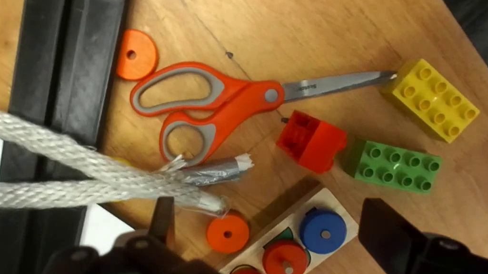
Set the gripper width for the green block at pixel (397, 165): how wide is it?
A. 0.02 m
B. 0.03 m
B
What depth does the camera see the green block at pixel (397, 165) at?
A. 0.54 m
B. 0.27 m
C. 1.06 m
B
The yellow block at pixel (433, 100) is how far from the small orange token at pixel (228, 243)?
A. 0.19 m
B. 0.13 m
A
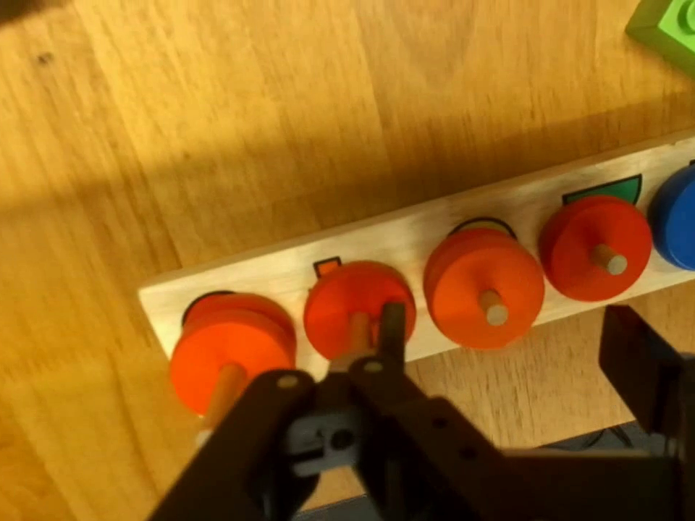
Set the gripper width for the orange token at pixel (483, 278): how wide is it?
A. 0.05 m
B. 0.04 m
B
What depth does the camera see the red disc at pixel (335, 304) at?
A. 0.17 m
B. 0.36 m
C. 0.08 m
A
The orange token at pixel (483, 278) is how far from the red disc at pixel (335, 304)?
A. 0.09 m
B. 0.05 m
C. 0.02 m
D. 0.19 m
B
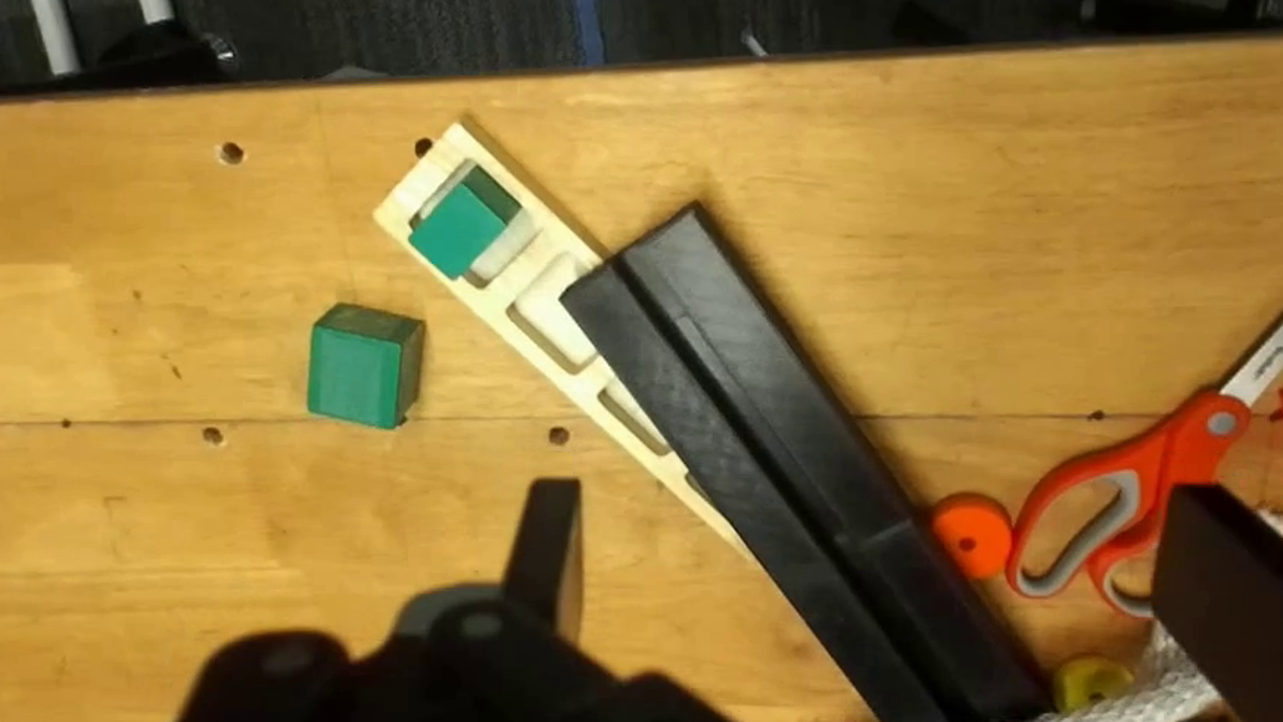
What depth does the camera see the orange token at pixel (974, 538) at?
A. 0.45 m
B. 0.22 m
A
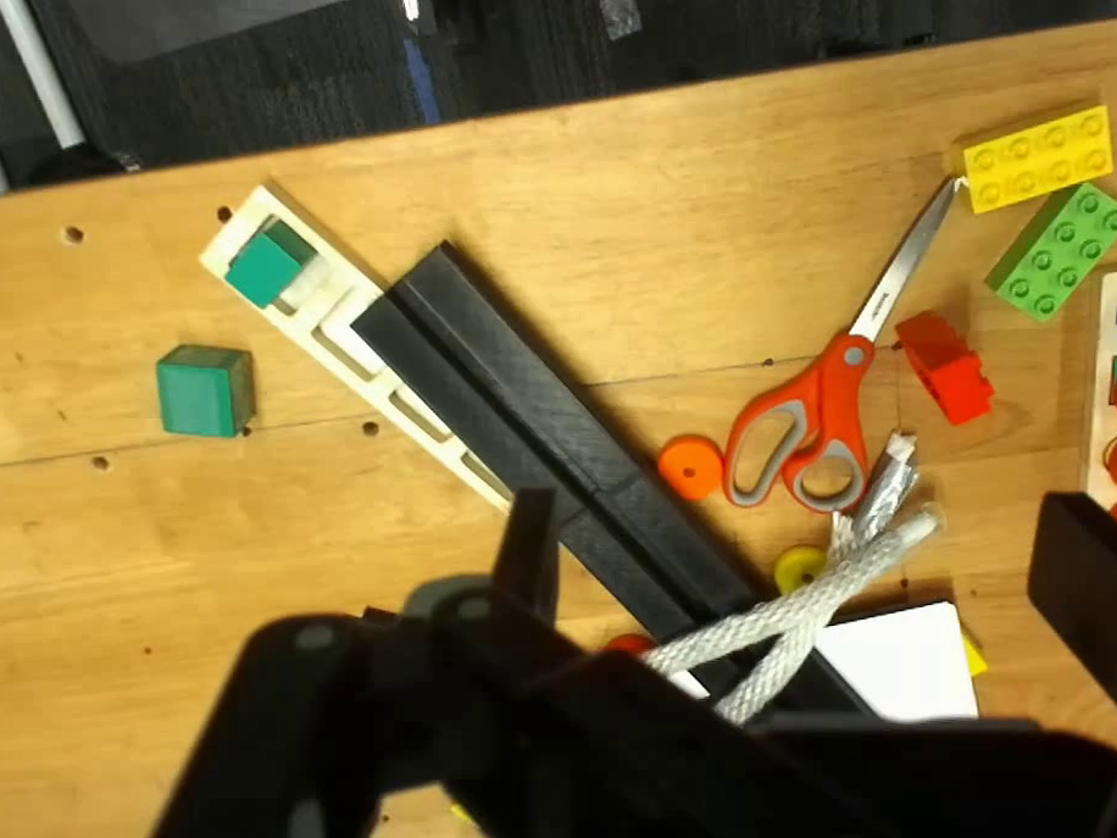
What depth does the camera see the orange token at pixel (690, 466) at?
A. 0.49 m
B. 0.82 m
A
